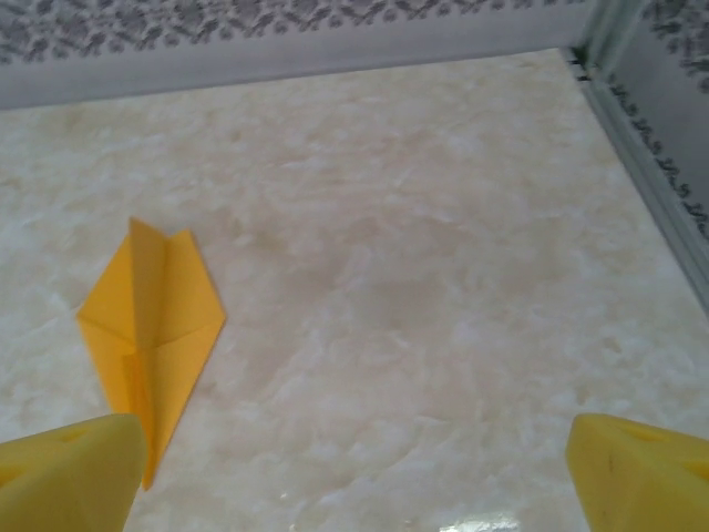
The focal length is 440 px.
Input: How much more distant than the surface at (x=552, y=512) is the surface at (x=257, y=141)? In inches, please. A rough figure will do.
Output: 6 inches.
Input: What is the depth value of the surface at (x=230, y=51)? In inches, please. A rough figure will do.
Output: 19 inches.
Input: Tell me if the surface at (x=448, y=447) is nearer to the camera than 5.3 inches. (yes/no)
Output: No.
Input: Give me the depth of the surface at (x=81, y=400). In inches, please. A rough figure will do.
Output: 12 inches.
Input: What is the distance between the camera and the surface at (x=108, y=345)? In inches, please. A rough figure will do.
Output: 13 inches.
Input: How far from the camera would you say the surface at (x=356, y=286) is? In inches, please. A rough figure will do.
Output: 14 inches.
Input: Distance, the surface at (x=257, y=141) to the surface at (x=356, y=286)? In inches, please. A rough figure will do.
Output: 7 inches.
